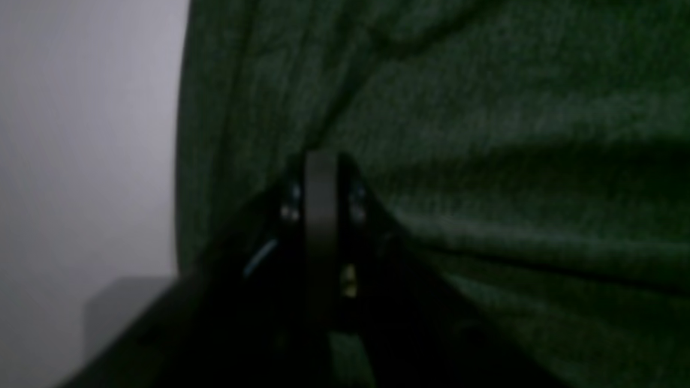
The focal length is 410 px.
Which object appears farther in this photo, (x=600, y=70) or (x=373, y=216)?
(x=600, y=70)

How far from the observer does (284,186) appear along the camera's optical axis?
10.3 cm

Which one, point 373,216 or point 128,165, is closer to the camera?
point 373,216

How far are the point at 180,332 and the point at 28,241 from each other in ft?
0.34

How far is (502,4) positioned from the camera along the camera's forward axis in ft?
0.50

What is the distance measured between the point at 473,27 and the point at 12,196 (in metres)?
0.17

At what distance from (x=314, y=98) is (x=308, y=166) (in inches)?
1.90

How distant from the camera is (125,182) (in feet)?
0.43

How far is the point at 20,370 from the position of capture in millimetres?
122

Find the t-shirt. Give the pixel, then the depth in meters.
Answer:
[505, 78], 0.152 meters

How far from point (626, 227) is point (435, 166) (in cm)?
7.0

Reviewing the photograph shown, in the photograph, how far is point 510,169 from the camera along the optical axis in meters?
0.15

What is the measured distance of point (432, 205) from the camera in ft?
0.49

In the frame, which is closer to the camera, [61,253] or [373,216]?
[373,216]

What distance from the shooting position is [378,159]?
0.15 meters

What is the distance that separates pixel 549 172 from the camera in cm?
14.8

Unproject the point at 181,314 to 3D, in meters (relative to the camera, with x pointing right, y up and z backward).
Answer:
(-0.026, -0.019, -0.062)

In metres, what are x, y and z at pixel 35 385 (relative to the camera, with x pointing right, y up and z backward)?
(-0.099, -0.061, -0.122)
